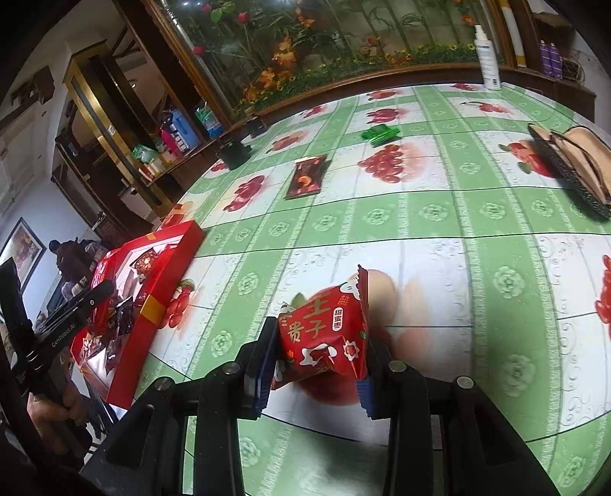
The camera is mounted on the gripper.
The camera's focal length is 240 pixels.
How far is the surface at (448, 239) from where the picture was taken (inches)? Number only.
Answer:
5.8
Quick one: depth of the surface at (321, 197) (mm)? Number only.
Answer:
245
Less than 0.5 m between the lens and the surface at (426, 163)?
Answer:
yes
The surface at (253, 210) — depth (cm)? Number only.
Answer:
29.1
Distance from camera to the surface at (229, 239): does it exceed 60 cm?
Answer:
no
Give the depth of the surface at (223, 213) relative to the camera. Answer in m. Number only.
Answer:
0.327
